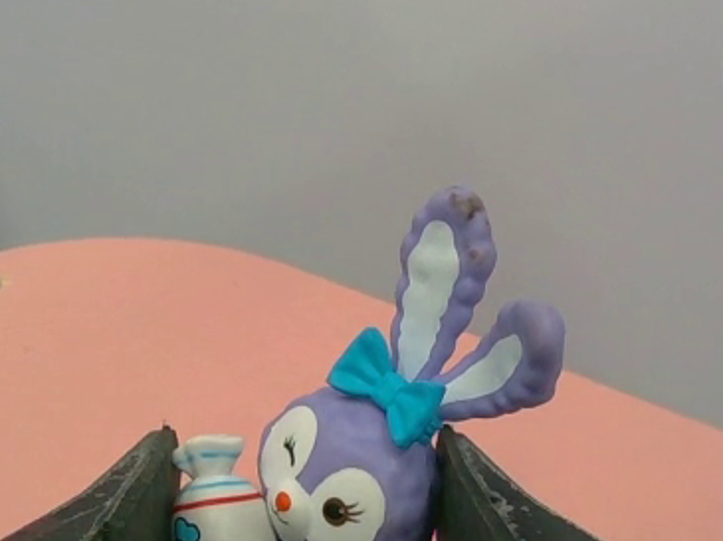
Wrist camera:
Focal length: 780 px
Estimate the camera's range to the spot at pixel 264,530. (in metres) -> approx. 0.124 metres
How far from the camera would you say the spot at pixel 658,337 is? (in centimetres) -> approx. 49.1 centimetres
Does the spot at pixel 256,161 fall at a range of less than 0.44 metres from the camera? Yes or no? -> no
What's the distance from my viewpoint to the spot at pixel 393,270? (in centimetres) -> approx. 54.4 centimetres
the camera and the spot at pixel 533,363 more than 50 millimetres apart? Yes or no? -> yes
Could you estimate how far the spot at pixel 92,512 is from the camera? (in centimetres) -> approx. 9.8 centimetres
